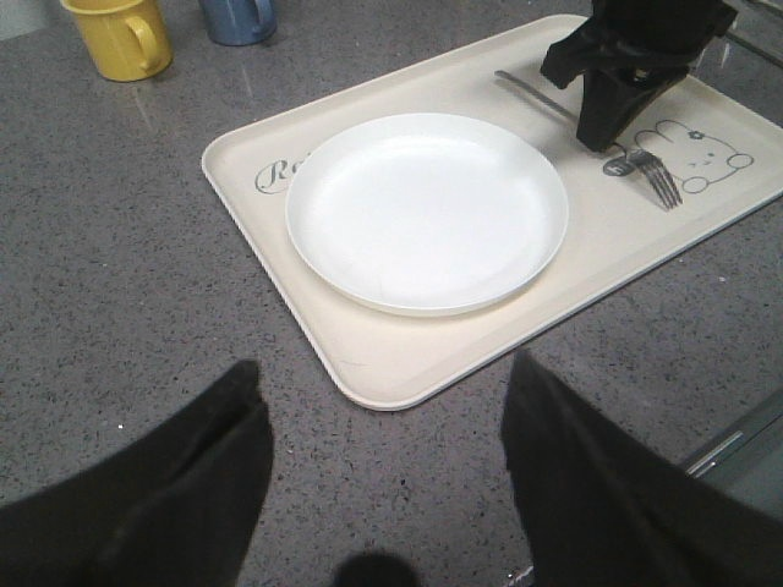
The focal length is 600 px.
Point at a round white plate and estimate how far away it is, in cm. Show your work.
Position in the image: (428, 214)
Opposite edges: (286, 214), (567, 214)
Span in pixels = 567 - 286 = 281 px
Real span ≈ 18.0 cm
Depth = focal length * real span / span in pixels = 600 * 18.0 / 281 = 38.4 cm
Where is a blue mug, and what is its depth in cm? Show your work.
Position in the image: (235, 21)
Opposite edges: (206, 22), (275, 22)
Span in pixels = 275 - 206 = 69 px
Real span ≈ 6.4 cm
Depth = focal length * real span / span in pixels = 600 * 6.4 / 69 = 55.7 cm
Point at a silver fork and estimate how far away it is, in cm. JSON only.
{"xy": [640, 159], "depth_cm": 42.5}
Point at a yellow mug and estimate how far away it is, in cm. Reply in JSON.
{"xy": [124, 31], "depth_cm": 48.7}
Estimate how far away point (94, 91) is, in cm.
52.0
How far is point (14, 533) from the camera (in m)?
0.064
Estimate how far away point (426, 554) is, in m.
0.269
